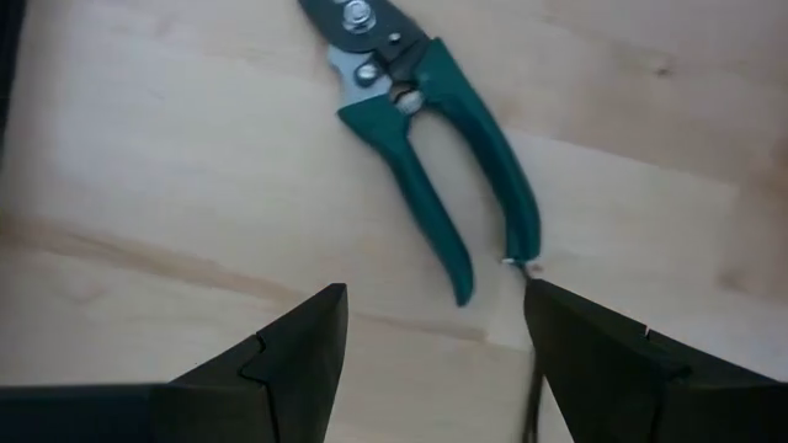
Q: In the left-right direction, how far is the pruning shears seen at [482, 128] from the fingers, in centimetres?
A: Right: 2cm
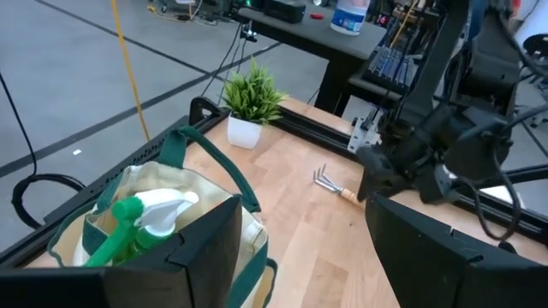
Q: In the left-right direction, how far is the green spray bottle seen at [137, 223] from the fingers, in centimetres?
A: Left: 11cm
